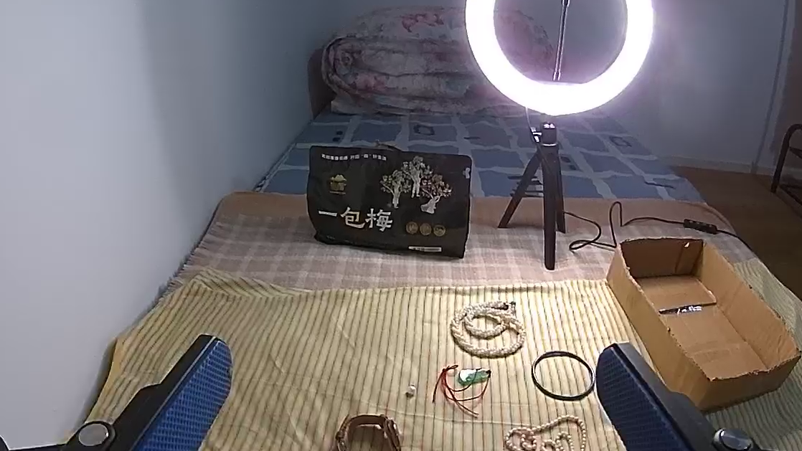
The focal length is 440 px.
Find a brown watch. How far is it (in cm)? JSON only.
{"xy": [354, 422], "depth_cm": 37.2}
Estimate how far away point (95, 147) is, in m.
0.401
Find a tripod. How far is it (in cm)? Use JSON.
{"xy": [545, 160], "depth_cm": 60.8}
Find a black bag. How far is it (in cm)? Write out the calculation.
Pixel: (374, 196)
Opposite edges: (307, 189), (469, 207)
Size in pixels = sqrt((469 - 307)^2 + (207 - 189)^2) = 163 px
True size: about 23.8 cm
Depth = focal length * true size / size in pixels = 440 * 23.8 / 163 = 64.2 cm
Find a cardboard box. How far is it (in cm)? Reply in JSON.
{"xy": [716, 345], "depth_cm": 44.2}
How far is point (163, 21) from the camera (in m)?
0.503
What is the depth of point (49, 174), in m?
0.330
